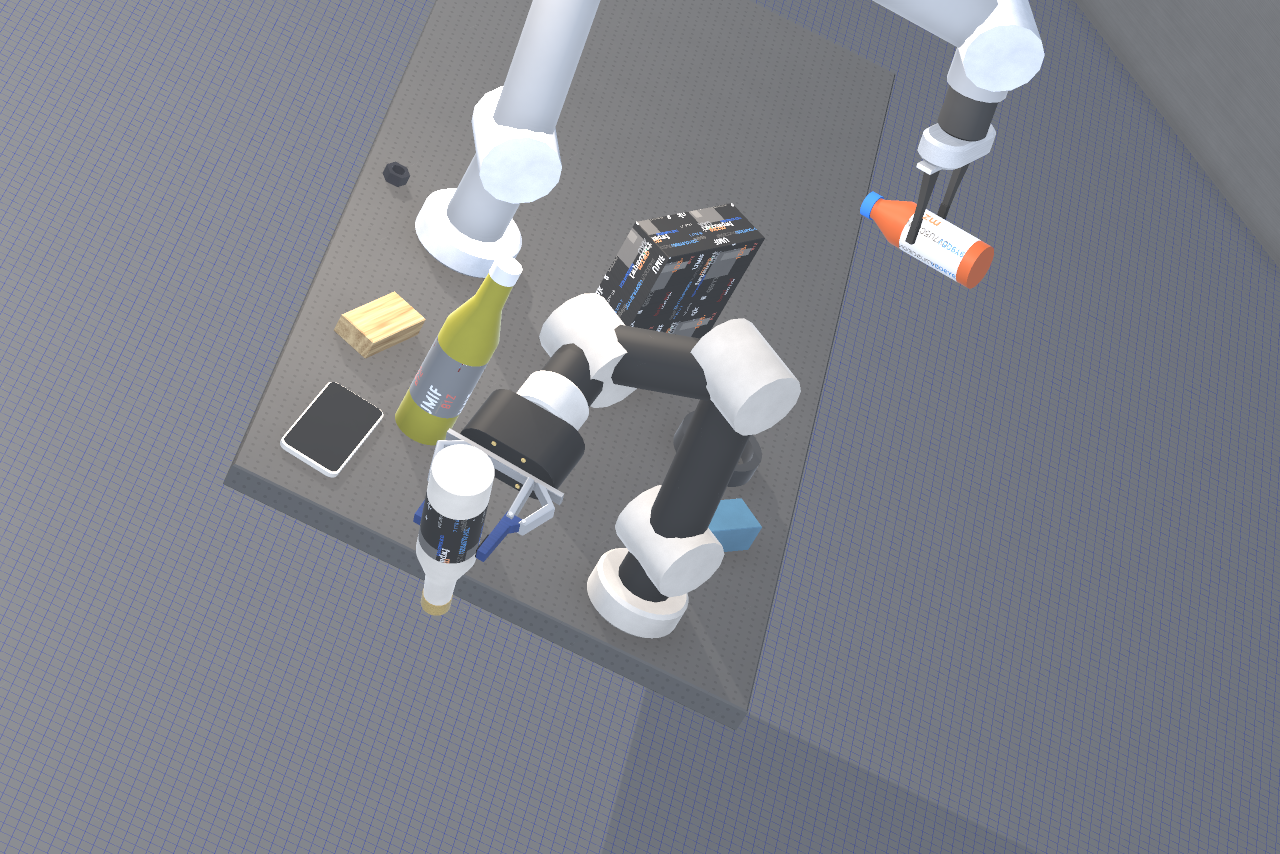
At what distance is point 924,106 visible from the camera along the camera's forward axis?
6.887 m

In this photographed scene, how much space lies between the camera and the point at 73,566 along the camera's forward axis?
508.0 centimetres

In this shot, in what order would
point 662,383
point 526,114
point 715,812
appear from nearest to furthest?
1. point 662,383
2. point 526,114
3. point 715,812

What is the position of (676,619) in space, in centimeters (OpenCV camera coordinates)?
(3.8, 19.9, 421.9)

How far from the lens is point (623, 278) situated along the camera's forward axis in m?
4.419

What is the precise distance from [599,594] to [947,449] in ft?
6.569

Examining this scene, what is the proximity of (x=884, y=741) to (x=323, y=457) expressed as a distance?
5.077ft

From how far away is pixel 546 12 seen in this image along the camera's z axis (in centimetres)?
437.9

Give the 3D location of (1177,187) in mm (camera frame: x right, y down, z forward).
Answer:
(931, -415, 7065)

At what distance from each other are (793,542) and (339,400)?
161.4 centimetres

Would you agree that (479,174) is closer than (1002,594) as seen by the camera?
Yes

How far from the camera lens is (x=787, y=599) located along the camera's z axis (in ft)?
18.640

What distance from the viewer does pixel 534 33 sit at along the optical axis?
440.2 cm

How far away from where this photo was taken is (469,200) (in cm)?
453.8

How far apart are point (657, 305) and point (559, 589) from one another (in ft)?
1.255

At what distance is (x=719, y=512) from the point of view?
4.376 m

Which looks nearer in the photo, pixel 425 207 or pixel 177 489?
pixel 425 207
